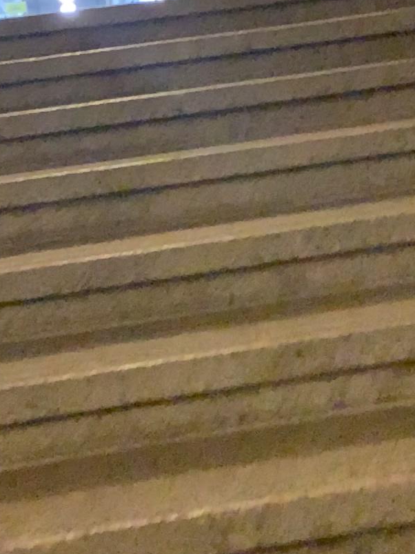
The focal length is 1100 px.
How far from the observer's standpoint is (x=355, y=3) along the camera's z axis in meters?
3.34

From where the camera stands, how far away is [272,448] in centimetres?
184

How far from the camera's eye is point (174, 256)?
7.53ft

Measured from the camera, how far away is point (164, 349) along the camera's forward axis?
1.99 m

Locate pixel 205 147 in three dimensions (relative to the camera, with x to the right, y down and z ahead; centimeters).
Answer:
(0, -32, 268)

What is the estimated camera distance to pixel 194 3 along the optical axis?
3483 mm

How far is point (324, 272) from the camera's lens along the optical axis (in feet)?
7.30

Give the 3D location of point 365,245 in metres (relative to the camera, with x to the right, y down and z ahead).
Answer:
(0.33, -0.06, 2.29)

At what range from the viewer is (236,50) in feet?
10.4

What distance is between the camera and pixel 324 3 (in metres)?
3.38

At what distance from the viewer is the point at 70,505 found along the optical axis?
1694 mm

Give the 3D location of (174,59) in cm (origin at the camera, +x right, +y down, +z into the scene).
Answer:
(-10, -63, 315)
